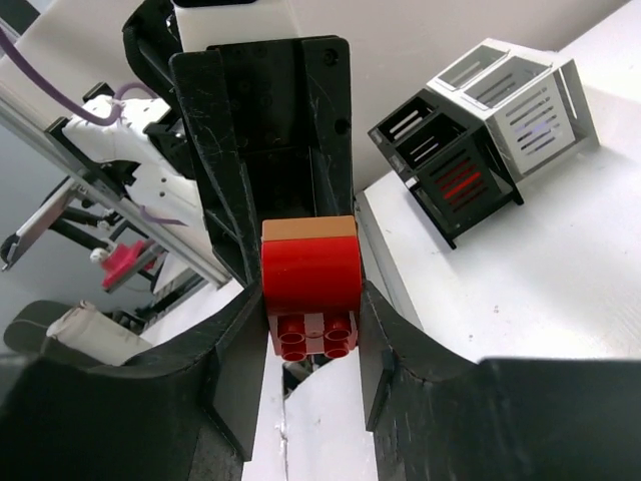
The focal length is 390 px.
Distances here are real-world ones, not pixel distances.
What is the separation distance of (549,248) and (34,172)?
2065mm

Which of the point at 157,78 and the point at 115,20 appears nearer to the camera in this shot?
the point at 157,78

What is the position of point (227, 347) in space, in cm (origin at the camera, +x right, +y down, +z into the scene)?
(-2.2, 2.4, 8.5)

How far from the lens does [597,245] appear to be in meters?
0.397

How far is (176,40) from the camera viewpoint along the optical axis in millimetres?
232

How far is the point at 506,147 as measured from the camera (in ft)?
1.524

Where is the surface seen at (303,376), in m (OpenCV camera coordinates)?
(-0.035, 0.190, 0.537)

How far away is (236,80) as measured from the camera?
18.6cm

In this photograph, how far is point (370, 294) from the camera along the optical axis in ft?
0.403

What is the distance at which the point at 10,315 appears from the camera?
7.931ft

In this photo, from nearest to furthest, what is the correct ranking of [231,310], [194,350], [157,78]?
1. [194,350]
2. [231,310]
3. [157,78]

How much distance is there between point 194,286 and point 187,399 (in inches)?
38.49

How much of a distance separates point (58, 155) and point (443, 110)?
0.610 metres

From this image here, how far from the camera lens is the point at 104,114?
40.0 cm

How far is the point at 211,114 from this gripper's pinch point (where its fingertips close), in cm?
8.9

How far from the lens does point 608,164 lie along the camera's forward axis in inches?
17.73

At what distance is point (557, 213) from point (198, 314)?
2.333 ft

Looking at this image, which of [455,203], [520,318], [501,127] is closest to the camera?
[520,318]

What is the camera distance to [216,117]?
17.2cm

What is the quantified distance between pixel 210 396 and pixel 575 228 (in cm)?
45.8

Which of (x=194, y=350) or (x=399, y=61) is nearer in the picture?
(x=194, y=350)

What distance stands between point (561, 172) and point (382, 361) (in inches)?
19.98

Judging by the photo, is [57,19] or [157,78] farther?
[57,19]

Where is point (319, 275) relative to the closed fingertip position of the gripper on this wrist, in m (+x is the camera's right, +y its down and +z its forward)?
(0.003, -0.007, -0.018)

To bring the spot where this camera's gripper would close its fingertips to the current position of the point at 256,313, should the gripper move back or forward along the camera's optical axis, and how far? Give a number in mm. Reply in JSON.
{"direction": "back", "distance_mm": 32}

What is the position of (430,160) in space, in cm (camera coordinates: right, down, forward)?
(11.5, -8.8, 44.9)

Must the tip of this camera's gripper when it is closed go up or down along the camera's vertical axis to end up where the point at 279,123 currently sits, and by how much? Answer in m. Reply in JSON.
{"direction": "up", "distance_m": 0.077}
